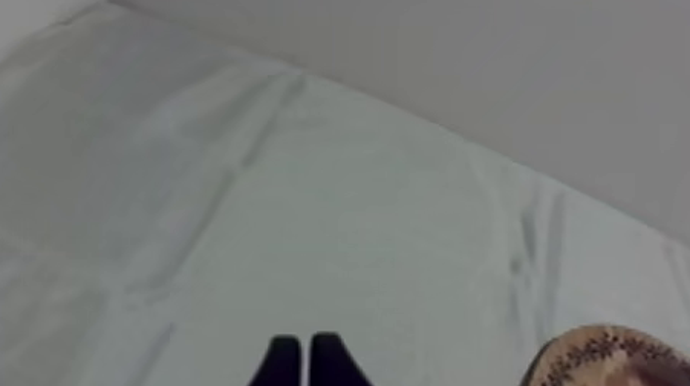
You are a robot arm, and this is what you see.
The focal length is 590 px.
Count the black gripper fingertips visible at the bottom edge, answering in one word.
Two
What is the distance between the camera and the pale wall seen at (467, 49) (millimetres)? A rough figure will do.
603 millimeters
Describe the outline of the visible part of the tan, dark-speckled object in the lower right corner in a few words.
rounded, curved
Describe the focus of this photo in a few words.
soft and blurry
